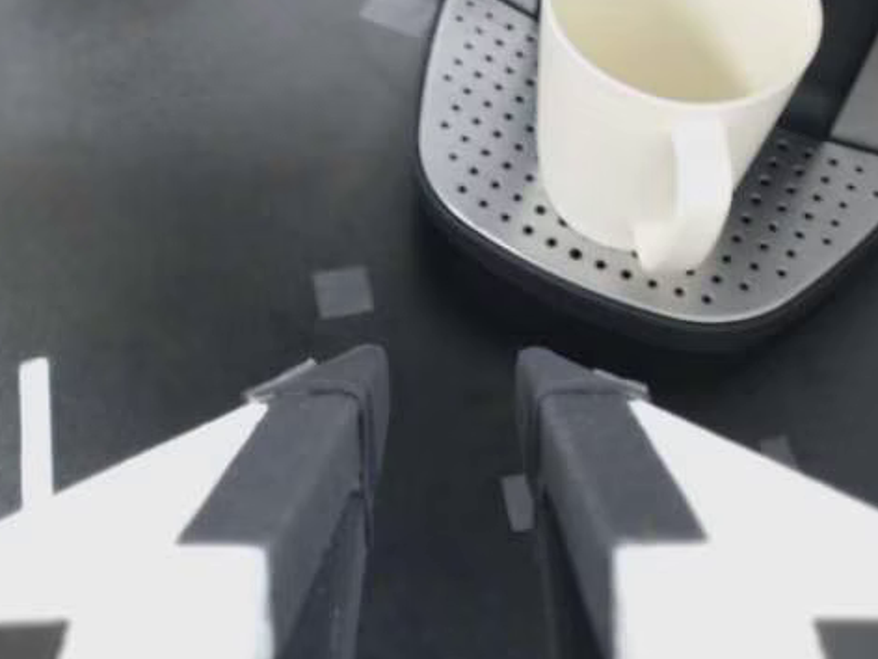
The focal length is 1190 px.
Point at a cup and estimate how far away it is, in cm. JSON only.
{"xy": [681, 21], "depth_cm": 38.4}
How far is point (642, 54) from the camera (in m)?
0.40
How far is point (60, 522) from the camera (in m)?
0.07
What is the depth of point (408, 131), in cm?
45.8
